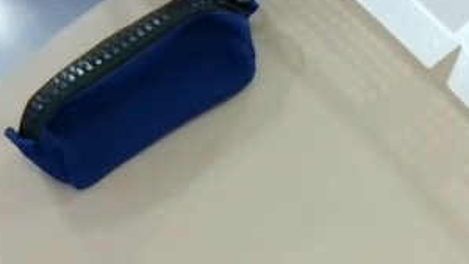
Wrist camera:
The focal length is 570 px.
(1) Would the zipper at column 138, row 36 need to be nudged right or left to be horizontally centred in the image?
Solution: right
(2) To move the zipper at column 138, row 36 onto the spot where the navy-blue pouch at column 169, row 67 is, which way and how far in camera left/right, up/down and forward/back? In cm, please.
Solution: right by 2; down by 2; forward by 4
